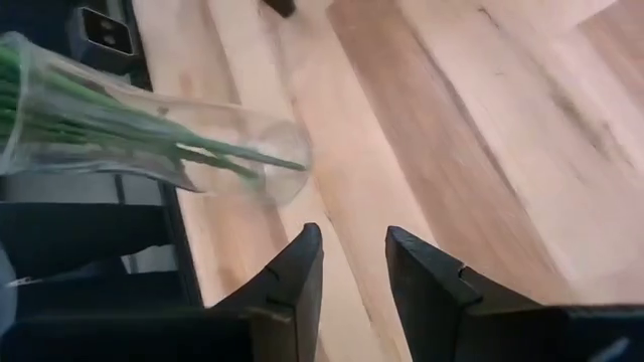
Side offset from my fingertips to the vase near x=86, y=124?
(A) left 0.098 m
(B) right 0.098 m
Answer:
A
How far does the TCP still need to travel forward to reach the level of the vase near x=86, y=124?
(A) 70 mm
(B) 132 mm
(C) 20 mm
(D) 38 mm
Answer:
C
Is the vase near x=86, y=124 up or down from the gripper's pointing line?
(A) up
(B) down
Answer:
A
